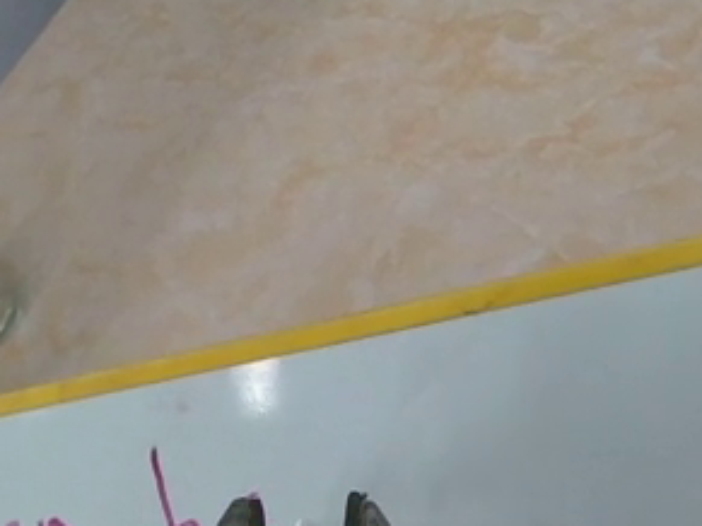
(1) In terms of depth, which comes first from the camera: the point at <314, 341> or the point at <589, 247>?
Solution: The point at <314, 341>
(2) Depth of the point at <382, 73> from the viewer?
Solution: 62.5 centimetres
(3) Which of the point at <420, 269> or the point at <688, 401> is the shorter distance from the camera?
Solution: The point at <688, 401>
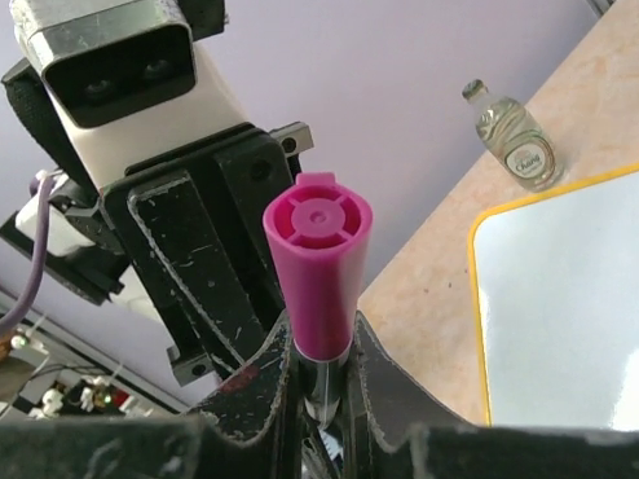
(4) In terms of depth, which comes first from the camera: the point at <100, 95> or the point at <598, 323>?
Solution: The point at <100, 95>
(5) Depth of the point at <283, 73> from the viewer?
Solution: 79.7 centimetres
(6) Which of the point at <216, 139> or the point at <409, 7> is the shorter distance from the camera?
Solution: The point at <216, 139>
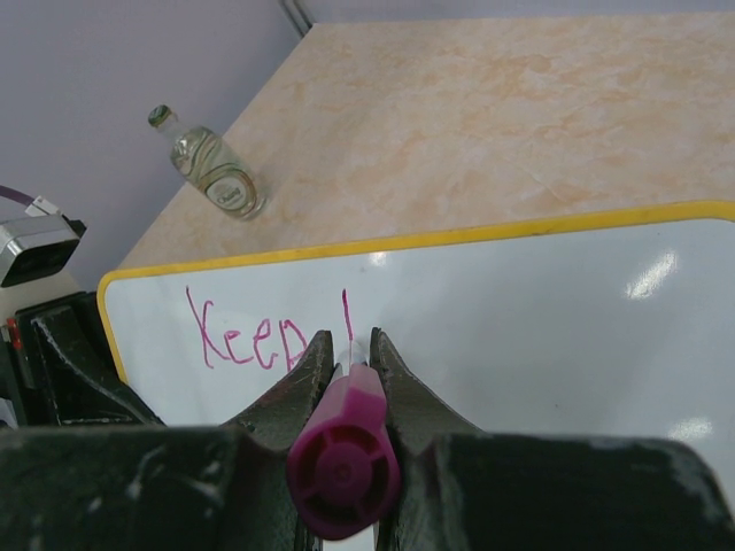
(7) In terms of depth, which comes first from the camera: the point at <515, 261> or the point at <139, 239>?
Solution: The point at <515, 261>
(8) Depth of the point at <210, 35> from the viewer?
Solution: 72.8 centimetres
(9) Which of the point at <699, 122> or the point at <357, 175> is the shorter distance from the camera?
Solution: The point at <699, 122>
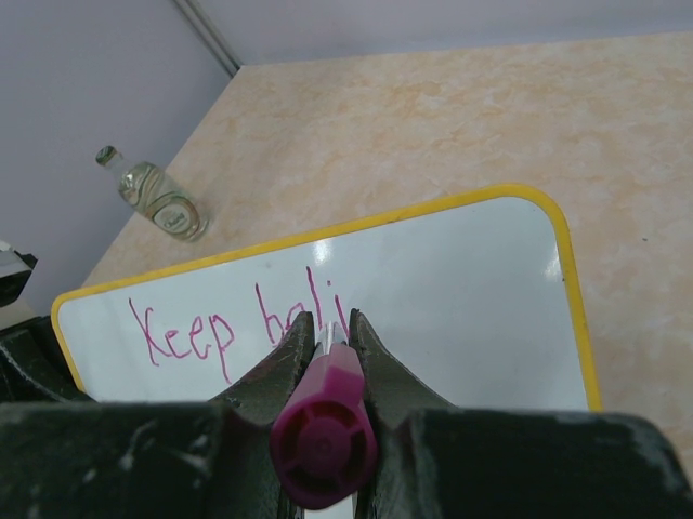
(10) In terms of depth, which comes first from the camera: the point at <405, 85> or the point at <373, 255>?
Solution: The point at <373, 255>
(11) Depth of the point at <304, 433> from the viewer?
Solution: 6.5 centimetres
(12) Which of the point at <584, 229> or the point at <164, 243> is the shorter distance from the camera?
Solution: The point at <584, 229>
